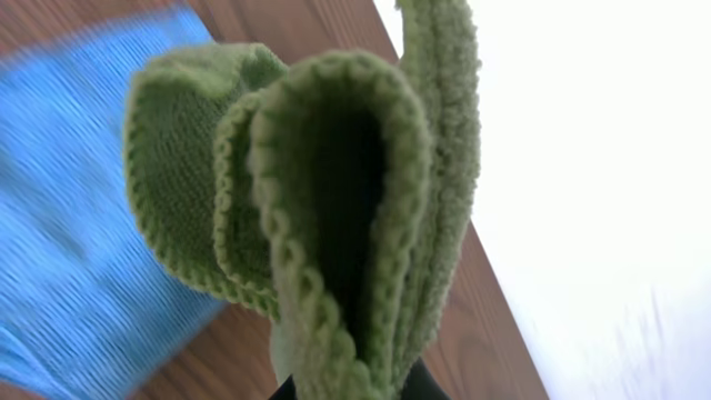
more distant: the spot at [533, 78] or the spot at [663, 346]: The spot at [663, 346]
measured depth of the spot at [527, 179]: 397 mm
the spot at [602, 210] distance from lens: 380 mm
